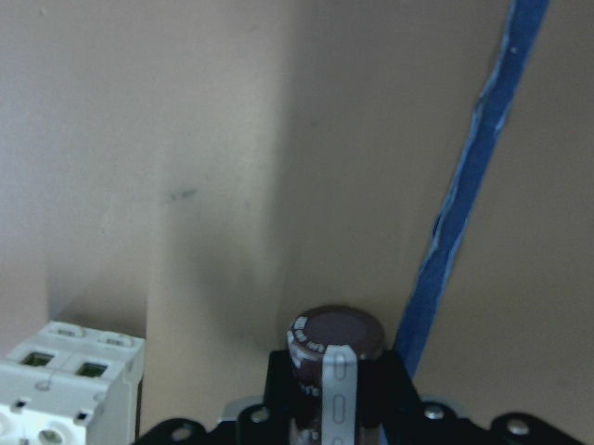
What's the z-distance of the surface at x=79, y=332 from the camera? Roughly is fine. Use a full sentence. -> Looking through the camera, the surface at x=79, y=332 is about 15 centimeters away.
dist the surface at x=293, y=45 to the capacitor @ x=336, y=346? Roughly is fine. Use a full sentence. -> A straight line from the surface at x=293, y=45 to the capacitor @ x=336, y=346 would be 9 centimeters long.
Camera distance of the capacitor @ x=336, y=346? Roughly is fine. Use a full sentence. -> Measured from the camera, the capacitor @ x=336, y=346 is 13 centimeters away.
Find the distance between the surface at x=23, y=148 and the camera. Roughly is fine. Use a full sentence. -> The surface at x=23, y=148 sits 14 centimeters from the camera.
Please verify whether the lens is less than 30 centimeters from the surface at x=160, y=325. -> yes
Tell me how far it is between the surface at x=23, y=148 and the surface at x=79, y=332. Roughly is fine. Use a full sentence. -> The distance from the surface at x=23, y=148 to the surface at x=79, y=332 is 7 centimeters.
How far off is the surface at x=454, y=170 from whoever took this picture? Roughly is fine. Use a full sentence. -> The distance between the camera and the surface at x=454, y=170 comes out to 13 centimeters.
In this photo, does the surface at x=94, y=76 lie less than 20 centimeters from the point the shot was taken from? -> yes
